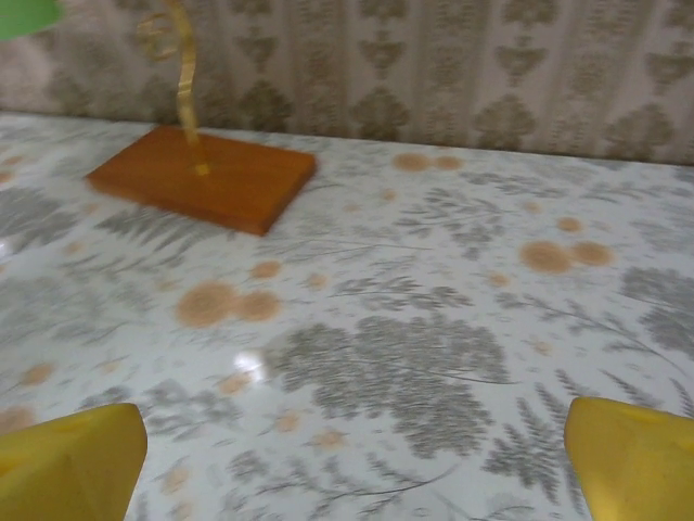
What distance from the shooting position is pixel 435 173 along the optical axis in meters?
0.453

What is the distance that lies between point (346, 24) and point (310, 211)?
205 millimetres

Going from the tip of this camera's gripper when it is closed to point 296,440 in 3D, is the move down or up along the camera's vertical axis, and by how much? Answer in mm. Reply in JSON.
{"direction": "down", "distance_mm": 73}

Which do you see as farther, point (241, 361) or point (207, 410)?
point (241, 361)

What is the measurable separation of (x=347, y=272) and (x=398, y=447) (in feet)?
0.480

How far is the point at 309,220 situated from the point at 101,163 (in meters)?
0.274

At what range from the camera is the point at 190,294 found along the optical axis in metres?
0.339

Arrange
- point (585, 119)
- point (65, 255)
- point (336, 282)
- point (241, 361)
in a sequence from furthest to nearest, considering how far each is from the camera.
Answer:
point (585, 119)
point (65, 255)
point (336, 282)
point (241, 361)

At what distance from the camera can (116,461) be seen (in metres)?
0.084

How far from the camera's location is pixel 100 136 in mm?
531

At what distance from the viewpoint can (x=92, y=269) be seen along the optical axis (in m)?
0.362

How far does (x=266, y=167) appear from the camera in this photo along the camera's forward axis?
438mm

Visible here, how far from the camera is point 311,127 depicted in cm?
53.0

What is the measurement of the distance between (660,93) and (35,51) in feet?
2.406

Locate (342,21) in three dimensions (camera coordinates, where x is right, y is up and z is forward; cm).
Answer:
(-0.8, 25.0, 44.0)

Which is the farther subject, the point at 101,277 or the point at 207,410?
the point at 101,277

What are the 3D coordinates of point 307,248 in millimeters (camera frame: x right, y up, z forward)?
(-38, 11, 375)

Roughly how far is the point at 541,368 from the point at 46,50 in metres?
0.664

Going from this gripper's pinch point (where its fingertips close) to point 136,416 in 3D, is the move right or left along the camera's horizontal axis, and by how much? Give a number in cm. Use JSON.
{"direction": "left", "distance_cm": 4.8}

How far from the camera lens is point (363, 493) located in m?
0.232

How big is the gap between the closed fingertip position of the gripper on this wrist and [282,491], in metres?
0.173

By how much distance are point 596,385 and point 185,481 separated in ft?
0.856

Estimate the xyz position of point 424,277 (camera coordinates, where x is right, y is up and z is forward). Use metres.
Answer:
(0.061, -0.014, 0.346)

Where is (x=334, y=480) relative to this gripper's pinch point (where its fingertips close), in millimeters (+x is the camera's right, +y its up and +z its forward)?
(-10, -89, 144)

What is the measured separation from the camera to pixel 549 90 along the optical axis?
44.4cm

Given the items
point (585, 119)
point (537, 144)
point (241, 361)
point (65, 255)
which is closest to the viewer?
point (241, 361)
